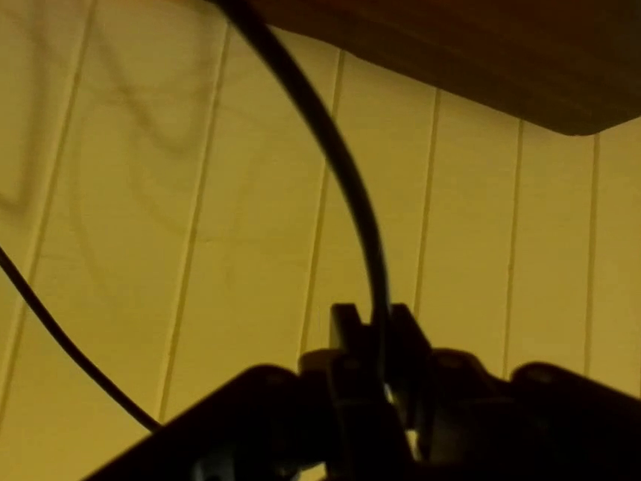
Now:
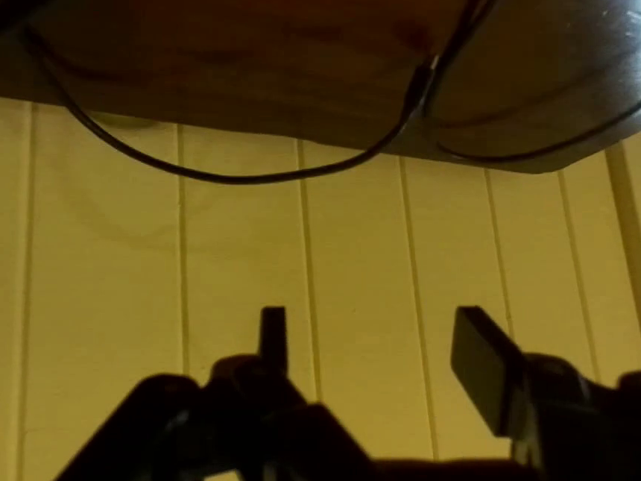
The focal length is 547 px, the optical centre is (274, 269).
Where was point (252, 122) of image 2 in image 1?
[297, 22]
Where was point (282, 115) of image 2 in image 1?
[327, 18]
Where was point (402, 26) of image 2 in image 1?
out of view
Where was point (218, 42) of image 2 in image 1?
out of view
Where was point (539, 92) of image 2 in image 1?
[578, 33]
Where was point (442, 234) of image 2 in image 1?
[462, 175]
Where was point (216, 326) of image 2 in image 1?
[227, 203]
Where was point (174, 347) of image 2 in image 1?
[185, 212]
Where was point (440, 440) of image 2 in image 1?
hidden
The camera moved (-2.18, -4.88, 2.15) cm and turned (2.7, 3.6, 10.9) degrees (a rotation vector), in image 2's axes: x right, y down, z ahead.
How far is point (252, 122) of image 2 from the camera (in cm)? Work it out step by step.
Same point in image 1: (297, 22)
Lens distortion: small
Without the rotation = (297, 22) rotated by (-2.7, -3.6, -10.9) degrees = (219, 55)
Parallax in y = 55 - 122 = -67 px
Pixels from centre = 55 - 269 = -214 px
Depth = (focal length * move down - pixels from centre * move ahead) / parallax = (547 * (-4.88) - (-214) * 2.15) / (-67) = (-2669.36 - (-460.1)) / (-67) = -2209.26 / (-67) = 33.0 cm
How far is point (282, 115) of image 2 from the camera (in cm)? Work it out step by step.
Same point in image 1: (327, 18)
Lens distortion: small
Without the rotation = (327, 18) rotated by (-2.7, -3.6, -10.9) degrees = (247, 47)
Parallax in y = 47 - 115 = -68 px
Pixels from centre = 47 - 269 = -222 px
Depth = (focal length * move down - pixels from centre * move ahead) / parallax = (547 * (-4.88) - (-222) * 2.15) / (-68) = (-2669.36 - (-477.3)) / (-68) = -2192.06 / (-68) = 32.2 cm
